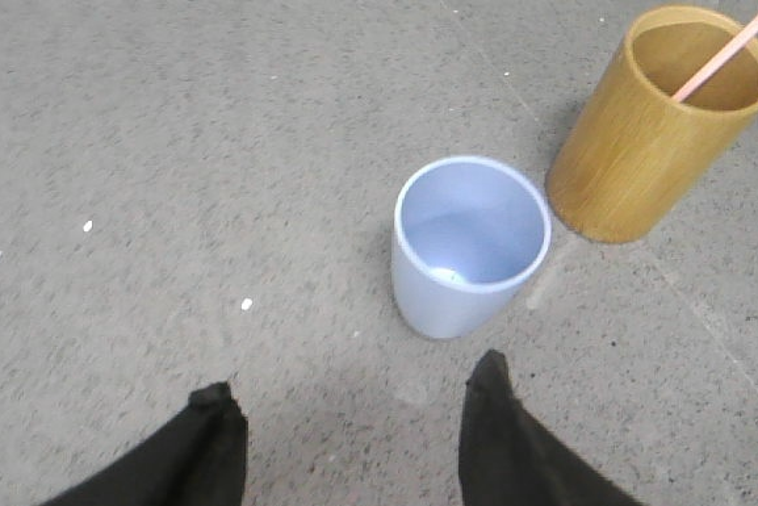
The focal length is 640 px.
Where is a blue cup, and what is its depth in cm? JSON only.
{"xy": [473, 220], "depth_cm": 37.2}
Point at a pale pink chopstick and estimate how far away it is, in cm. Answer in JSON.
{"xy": [689, 91], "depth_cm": 37.7}
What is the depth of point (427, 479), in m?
0.37
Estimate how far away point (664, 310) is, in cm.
42.4
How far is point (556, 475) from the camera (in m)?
0.09
